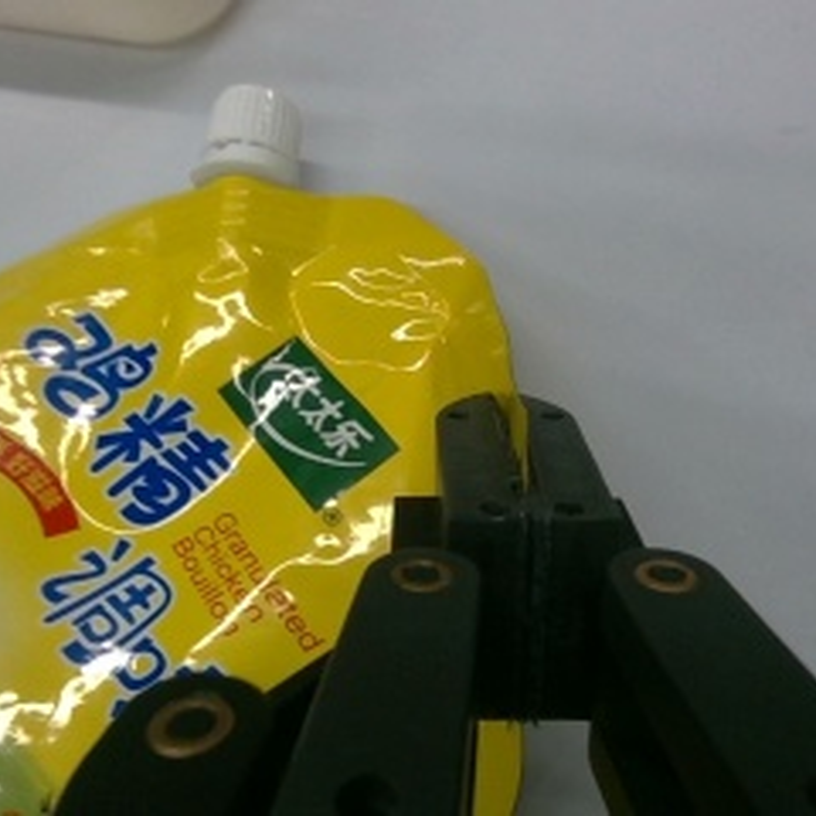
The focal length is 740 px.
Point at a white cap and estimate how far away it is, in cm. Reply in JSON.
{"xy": [253, 144], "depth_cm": 14.7}
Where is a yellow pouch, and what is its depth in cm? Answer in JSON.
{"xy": [52, 508], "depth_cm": 12.9}
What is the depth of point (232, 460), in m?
0.134
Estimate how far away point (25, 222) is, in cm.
17.3
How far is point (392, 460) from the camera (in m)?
0.132
